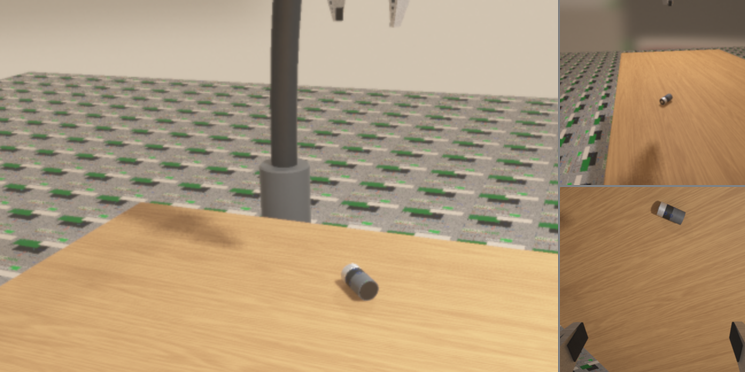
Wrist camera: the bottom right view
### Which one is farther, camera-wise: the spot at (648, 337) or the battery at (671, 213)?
the spot at (648, 337)

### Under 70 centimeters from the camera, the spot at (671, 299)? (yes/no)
yes

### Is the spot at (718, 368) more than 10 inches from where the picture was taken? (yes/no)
yes

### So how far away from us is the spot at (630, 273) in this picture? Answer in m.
0.450 meters

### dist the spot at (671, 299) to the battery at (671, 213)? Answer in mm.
222 millimeters

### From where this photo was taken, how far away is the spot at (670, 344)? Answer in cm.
56.5 centimeters

